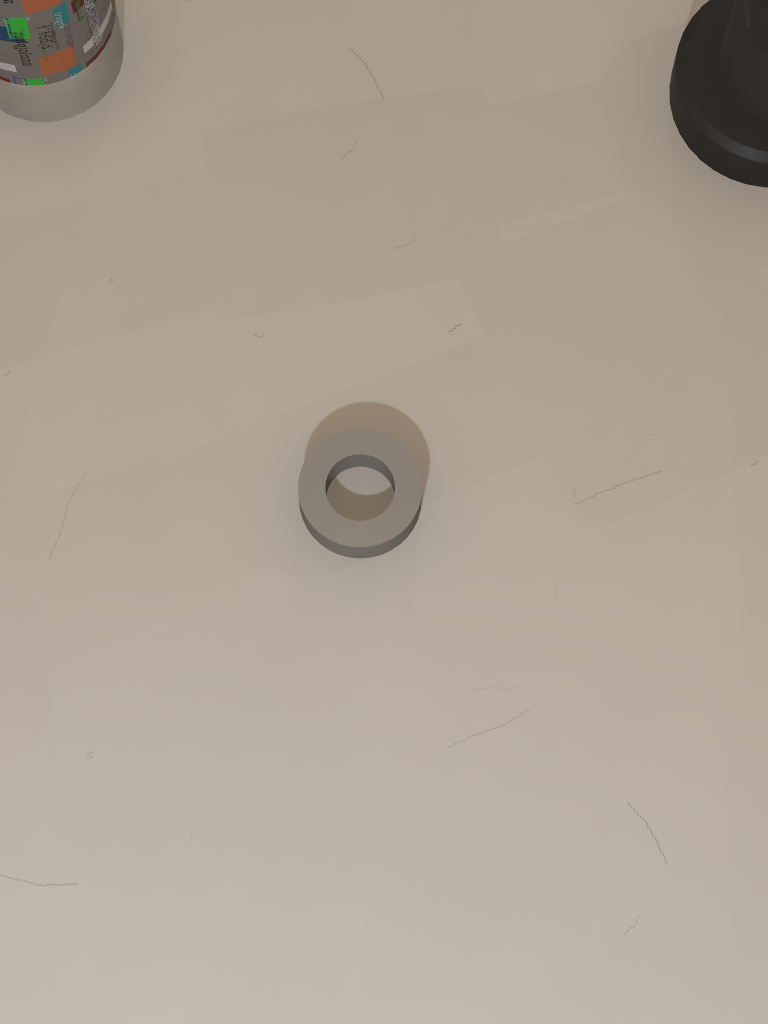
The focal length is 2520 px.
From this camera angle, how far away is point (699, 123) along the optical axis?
119.4 centimetres

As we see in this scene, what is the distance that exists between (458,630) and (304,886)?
136 millimetres

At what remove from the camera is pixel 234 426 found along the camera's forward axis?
1.185m

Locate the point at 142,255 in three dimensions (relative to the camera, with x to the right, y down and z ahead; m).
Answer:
(-0.116, -0.123, 1.209)

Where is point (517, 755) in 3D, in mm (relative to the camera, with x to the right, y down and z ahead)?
(60, 110, 1140)

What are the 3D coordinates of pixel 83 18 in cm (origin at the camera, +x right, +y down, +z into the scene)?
(-13.7, -22.6, 115.3)

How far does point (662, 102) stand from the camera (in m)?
1.232

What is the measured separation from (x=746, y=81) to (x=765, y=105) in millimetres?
17

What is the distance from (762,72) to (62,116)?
13.29 inches

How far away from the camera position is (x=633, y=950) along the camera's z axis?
3.661 ft

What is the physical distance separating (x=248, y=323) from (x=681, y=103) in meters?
0.231

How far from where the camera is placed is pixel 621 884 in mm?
1124

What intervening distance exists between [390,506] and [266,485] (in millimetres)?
63

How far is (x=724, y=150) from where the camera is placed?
1.193 m

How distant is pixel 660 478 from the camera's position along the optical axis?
1.178m

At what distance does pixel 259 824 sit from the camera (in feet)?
3.712

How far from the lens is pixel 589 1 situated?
124.8cm

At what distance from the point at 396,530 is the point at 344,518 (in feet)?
0.080
